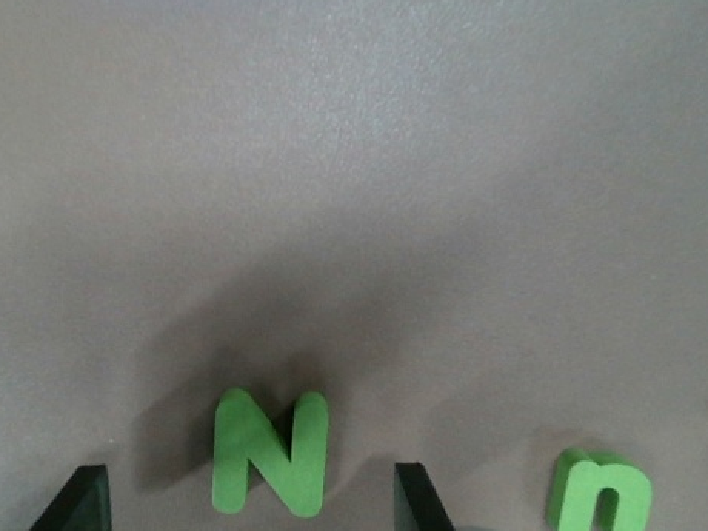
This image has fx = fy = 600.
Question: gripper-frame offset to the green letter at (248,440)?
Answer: Left by 0 millimeters / up by 15 millimeters / back by 7 millimeters.

